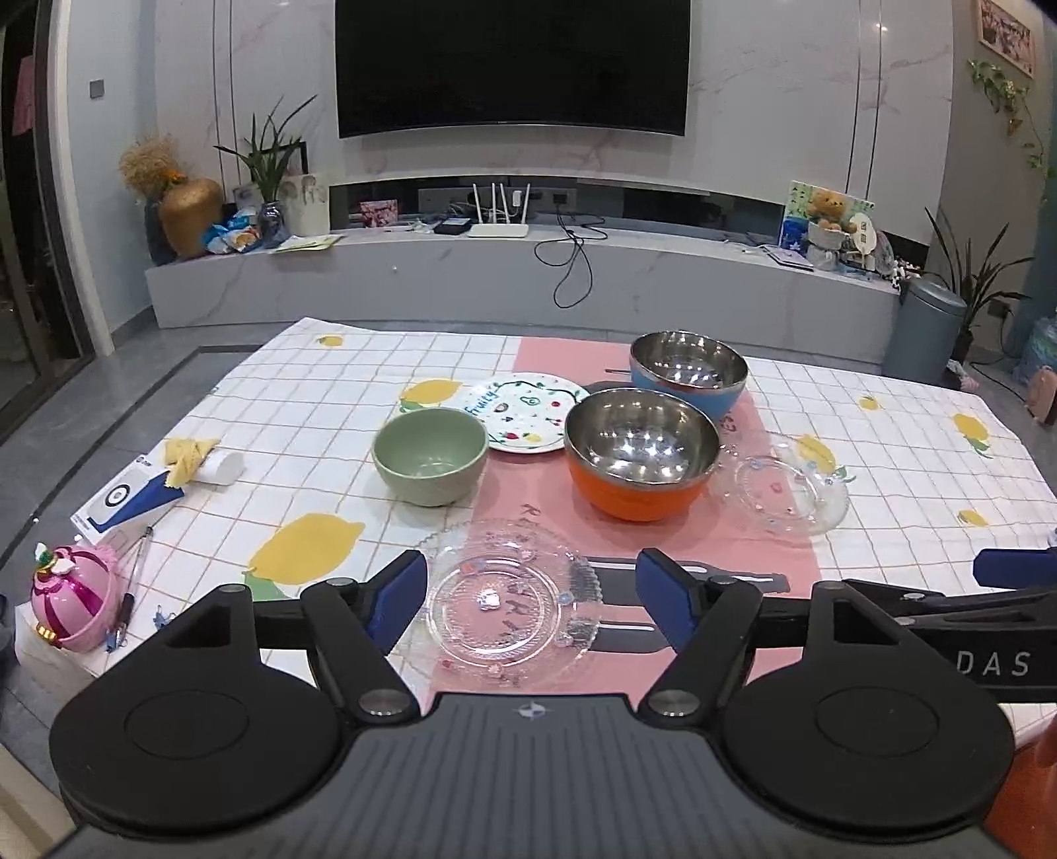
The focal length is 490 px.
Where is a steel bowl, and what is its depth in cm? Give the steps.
Location: (640, 451)
Edges: (566, 417), (703, 486)
Size in the image = √((703 - 566)² + (486 - 417)²) = 153 px
Real size ≈ 12.1 cm
Distance = focal length × real size / size in the image = 490 × 12.1 / 153 = 38.8 cm
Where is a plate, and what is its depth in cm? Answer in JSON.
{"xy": [512, 610], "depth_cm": 32.5}
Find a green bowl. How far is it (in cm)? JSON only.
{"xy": [431, 454], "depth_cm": 42.9}
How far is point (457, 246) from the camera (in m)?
1.493
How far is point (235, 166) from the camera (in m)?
1.558
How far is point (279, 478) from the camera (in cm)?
42.7
